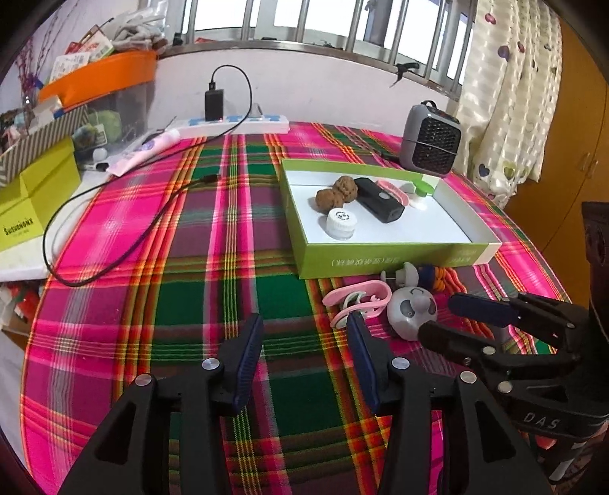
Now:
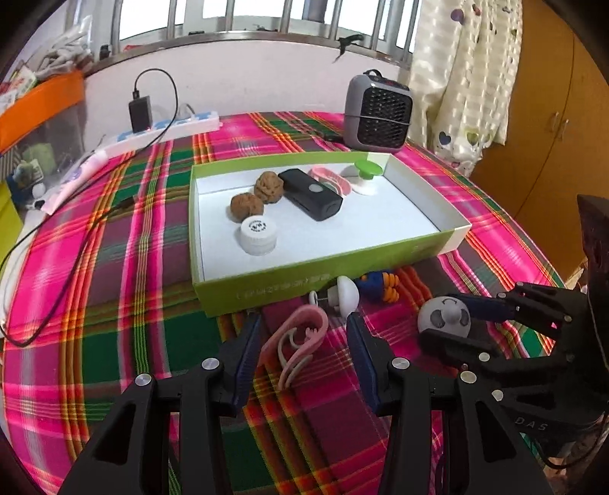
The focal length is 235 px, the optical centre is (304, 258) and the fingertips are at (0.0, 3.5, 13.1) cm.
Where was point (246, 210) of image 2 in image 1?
[331, 203]
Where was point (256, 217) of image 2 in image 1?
[340, 209]
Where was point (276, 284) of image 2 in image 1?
[362, 258]
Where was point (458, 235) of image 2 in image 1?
[490, 250]
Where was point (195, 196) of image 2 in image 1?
[288, 184]
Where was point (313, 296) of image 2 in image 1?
[383, 275]
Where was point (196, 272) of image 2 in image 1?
[300, 238]
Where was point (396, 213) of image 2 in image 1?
[442, 227]
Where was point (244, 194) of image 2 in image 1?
[329, 190]
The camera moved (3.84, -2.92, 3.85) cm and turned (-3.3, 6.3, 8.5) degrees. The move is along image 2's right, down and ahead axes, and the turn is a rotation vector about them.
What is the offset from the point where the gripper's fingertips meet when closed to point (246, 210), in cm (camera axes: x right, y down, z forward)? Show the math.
In image 1: (331, 203)
Lens distortion: small
With the camera's turn undone = (331, 203) rotated by (3.3, -6.3, -8.5) degrees = (296, 187)
Disparity in x = 296 - 246 = 50 px
Pixels from centre = 296 - 304 = -8 px
Depth = (focal length × move right - pixels from centre × move ahead) / disparity = (235 × 3.84 - (-8) × 3.85) / 50 = (902.4 - (-30.8)) / 50 = 933.2 / 50 = 18.7 cm
Right of the camera ≈ -4.8 cm
Down from the camera ≈ -4.0 cm
From the fingertips = (right, down, depth) - fingertips = (-4.8, -4.0, 18.7) - (0.0, 3.5, 13.1) = (-4.8, -7.5, 5.6) cm
Between the fingers? no
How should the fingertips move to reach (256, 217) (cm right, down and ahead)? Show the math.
In image 1: (340, 209)
Lens distortion: small
With the camera's turn undone = (340, 209) rotated by (3.3, -6.3, -8.5) degrees = (306, 192)
Disparity in x = 306 - 256 = 50 px
Pixels from centre = 306 - 304 = 2 px
Depth = (focal length × move right - pixels from centre × move ahead) / disparity = (235 × 3.84 - 2 × 3.85) / 50 = (902.4 - 7.7) / 50 = 894.7 / 50 = 17.9 cm
Right of the camera ≈ -3.8 cm
Down from the camera ≈ -3.3 cm
From the fingertips = (right, down, depth) - fingertips = (-3.8, -3.3, 17.9) - (0.0, 3.5, 13.1) = (-3.8, -6.8, 4.8) cm
Between the fingers? no
